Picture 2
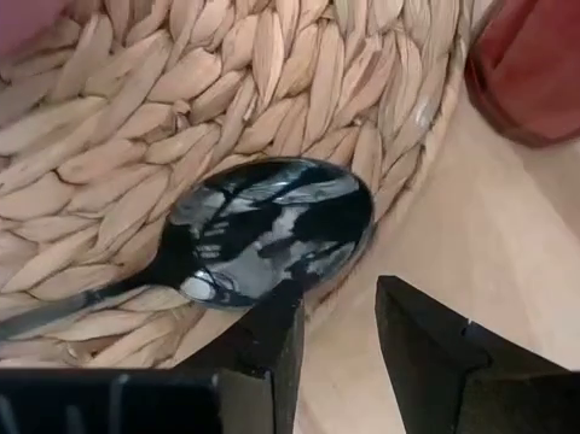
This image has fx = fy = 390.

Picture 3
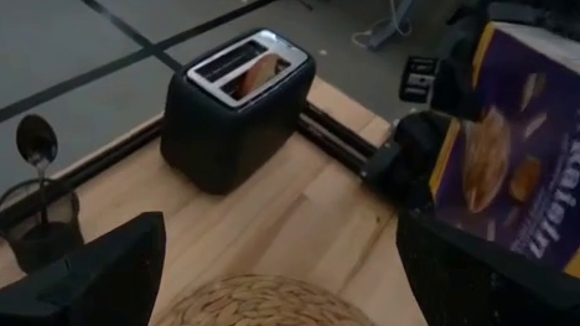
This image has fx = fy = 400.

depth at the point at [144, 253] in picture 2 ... 128 millimetres.
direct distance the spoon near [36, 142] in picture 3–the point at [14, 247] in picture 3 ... 132 millimetres.
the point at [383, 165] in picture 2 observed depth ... 136 millimetres.
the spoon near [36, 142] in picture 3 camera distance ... 422 millimetres.
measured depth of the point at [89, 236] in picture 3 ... 526 millimetres.
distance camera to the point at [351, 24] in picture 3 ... 2818 millimetres.
